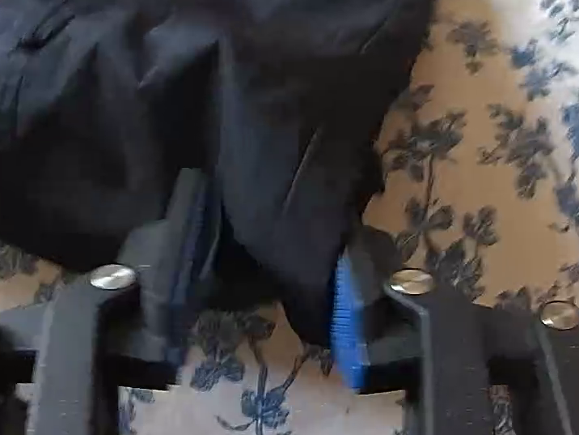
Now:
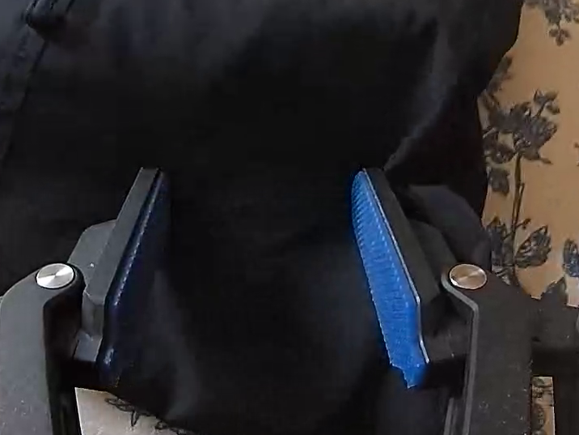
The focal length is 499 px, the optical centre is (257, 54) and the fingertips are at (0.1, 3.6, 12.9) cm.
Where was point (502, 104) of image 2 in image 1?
[422, 120]
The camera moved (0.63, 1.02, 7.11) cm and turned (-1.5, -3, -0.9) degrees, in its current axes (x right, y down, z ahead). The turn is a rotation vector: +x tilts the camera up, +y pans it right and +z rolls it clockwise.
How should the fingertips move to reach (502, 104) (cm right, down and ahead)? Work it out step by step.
Same point in image 1: (422, 120)
Lens distortion: too large to triangulate
Depth by eye ≈ 15.9 cm
Right of the camera ≈ 8.6 cm
Down from the camera ≈ 1.7 cm
From the fingertips = (right, down, depth) - fingertips = (8.6, 1.7, 15.9) - (0.1, 3.6, 12.9) = (8.5, -1.9, 3.0) cm
Between the fingers? no
